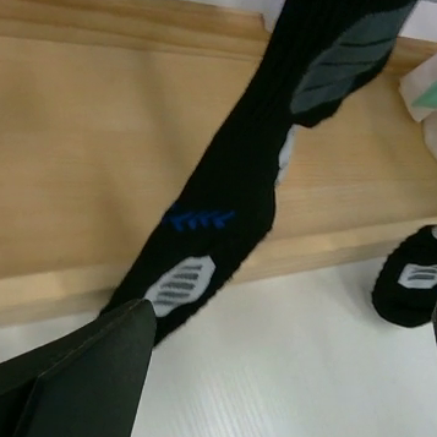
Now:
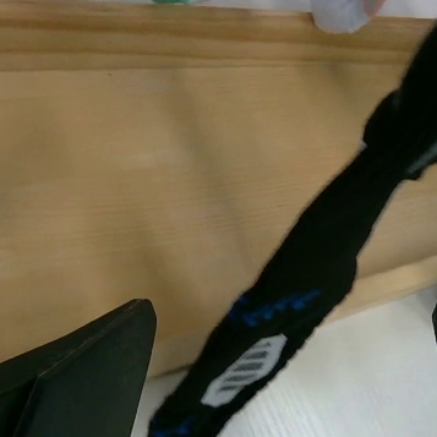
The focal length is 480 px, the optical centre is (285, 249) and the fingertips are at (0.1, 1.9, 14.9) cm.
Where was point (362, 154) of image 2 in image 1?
[256, 84]
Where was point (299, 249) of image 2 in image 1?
[212, 166]
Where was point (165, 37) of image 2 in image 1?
[141, 21]
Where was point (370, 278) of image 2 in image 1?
[295, 238]
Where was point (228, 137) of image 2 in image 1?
[188, 114]
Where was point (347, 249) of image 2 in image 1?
[260, 180]
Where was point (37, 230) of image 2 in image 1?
[14, 170]
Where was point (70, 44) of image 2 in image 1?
[57, 18]
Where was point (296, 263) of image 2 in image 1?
[211, 180]
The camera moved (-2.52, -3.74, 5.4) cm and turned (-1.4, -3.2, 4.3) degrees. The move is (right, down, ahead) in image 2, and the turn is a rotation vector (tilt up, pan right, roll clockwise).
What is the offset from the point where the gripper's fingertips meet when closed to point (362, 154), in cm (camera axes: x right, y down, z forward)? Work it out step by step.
In image 1: (256, 84)
Lens distortion: small
Without the rotation = (256, 84) rotated by (1.4, 3.2, -4.3) degrees = (270, 73)
Disparity in x = 270 - 362 = -92 px
Pixels from centre = 270 - 285 = -15 px
Depth = (focal length * move right - pixels from centre * move ahead) / disparity = (480 * (-2.52) - (-15) * 5.4) / (-92) = (-1209.6 - (-81)) / (-92) = -1128.6 / (-92) = 12.3 cm
Right of the camera = (x - centre x) * depth / focal length = (362 - 285) * 12.3 / 480 = 2.0 cm
Down from the camera = (y - centre y) * depth / focal length = (154 - 249) * 12.3 / 480 = -2.4 cm
Offset = (right, down, depth) - fingertips = (2.0, -2.4, 12.3) - (0.1, 1.9, 14.9) = (1.9, -4.3, -2.6) cm
Between the fingers? no
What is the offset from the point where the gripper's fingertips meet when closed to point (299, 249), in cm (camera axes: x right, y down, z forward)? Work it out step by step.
In image 1: (212, 166)
Lens distortion: small
Without the rotation = (212, 166) rotated by (1.4, 3.2, -4.3) degrees = (233, 159)
Disparity in y = 159 - 249 = -90 px
Pixels from centre = 159 - 249 = -90 px
Depth = (focal length * move down - pixels from centre * move ahead) / disparity = (480 * (-3.74) - (-90) * 5.4) / (-90) = (-1795.2 - (-486)) / (-90) = -1309.2 / (-90) = 14.5 cm
Right of the camera = (x - centre x) * depth / focal length = (299 - 285) * 14.5 / 480 = 0.4 cm
Down from the camera = (y - centre y) * depth / focal length = (249 - 249) * 14.5 / 480 = 0.0 cm
Offset = (right, down, depth) - fingertips = (0.4, 0.0, 14.5) - (0.1, 1.9, 14.9) = (0.3, -1.9, -0.4) cm
Between the fingers? maybe
